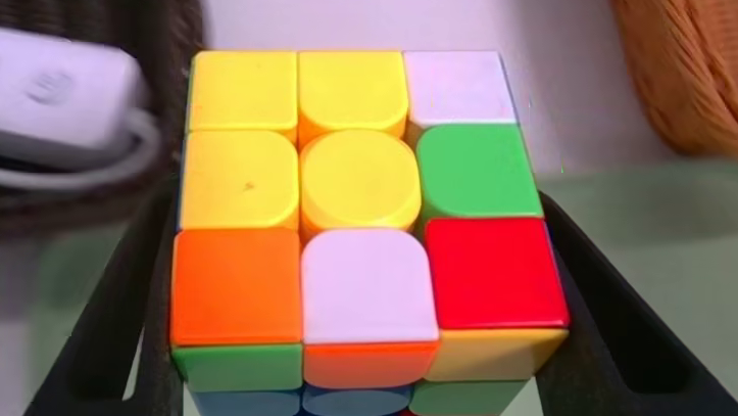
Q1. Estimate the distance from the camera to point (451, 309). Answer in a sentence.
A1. The photo places point (451, 309) at a depth of 3.9 in.

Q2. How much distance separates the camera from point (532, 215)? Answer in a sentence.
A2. The z-distance from the camera to point (532, 215) is 4.3 in.

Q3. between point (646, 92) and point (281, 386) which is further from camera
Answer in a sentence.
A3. Of point (646, 92) and point (281, 386), the one sitting further away is point (646, 92).

